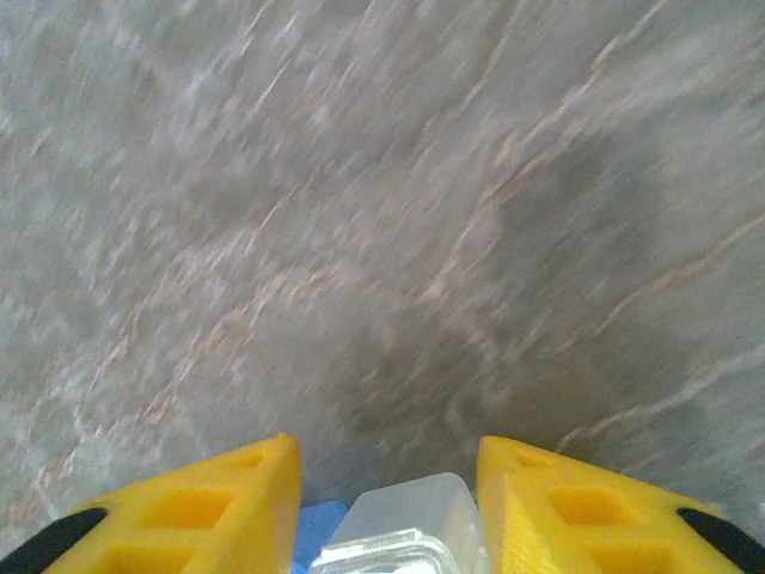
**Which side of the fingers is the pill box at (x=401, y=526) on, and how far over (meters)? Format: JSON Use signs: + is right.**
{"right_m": 0.002}

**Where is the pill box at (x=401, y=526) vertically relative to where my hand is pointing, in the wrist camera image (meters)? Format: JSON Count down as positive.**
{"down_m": 0.009}

